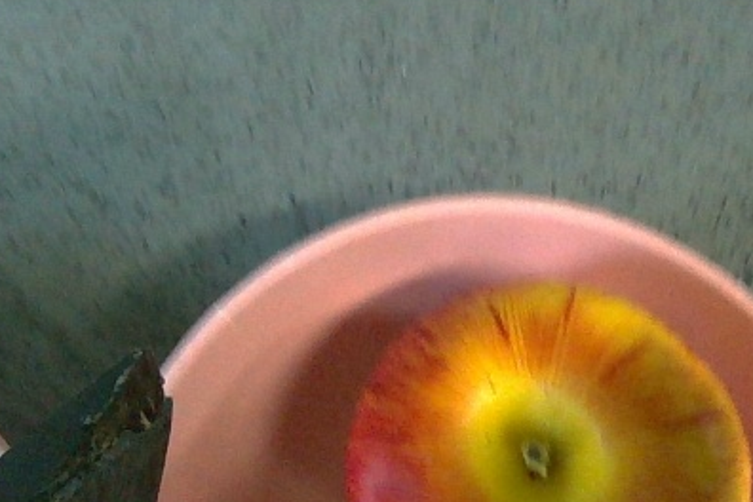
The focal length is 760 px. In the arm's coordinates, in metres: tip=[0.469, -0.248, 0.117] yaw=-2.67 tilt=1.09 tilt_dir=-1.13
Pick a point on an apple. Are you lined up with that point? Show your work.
Apple: pixel (550, 468)
Spot straight below the gripper: (443, 409)
Offset right in the picture ≈ 0.016 m
Offset up in the picture ≈ -0.009 m
Picture right, in the arm's axes = (cos(yaw), sin(yaw)) = (cos(-2.67), sin(-2.67)) = (-0.891, -0.454)
Picture up, in the arm's axes = (-sin(yaw), cos(yaw)) = (0.454, -0.891)
Move = offset right × picture right + offset up × picture up = 0.016 × (-0.891, -0.454) + (-0.009) × (0.454, -0.891) = (-0.018, 0.001) m
New position = tip + move = (0.469, -0.248) + (-0.018, 0.001) = (0.451, -0.247) m
Length of the move = √((-0.018)² + 0.001²) = 0.018 m
Lined up (within 0.02 m)? 0.018 < 0.02, so yes
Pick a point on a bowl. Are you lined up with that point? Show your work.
Bowl: pixel (267, 400)
Spot straight below the gripper: (443, 409)
Offset right in the picture ≈ -0.030 m
Offset up in the picture ≈ 0.009 m
Picture right, in the arm's axes = (cos(yaw), sin(yaw)) = (cos(-2.67), sin(-2.67)) = (-0.891, -0.454)
Picture up, in the arm's axes = (-sin(yaw), cos(yaw)) = (0.454, -0.891)
Move = offset right × picture right + offset up × picture up = -0.030 × (-0.891, -0.454) + 0.009 × (0.454, -0.891) = (0.031, 0.006) m
New position = tip + move = (0.469, -0.248) + (0.031, 0.006) = (0.500, -0.242) m
Length of the move = √(0.031² + 0.006²) = 0.032 m
Lined up (within 0.02 m)? 0.032 ≥ 0.02, so no
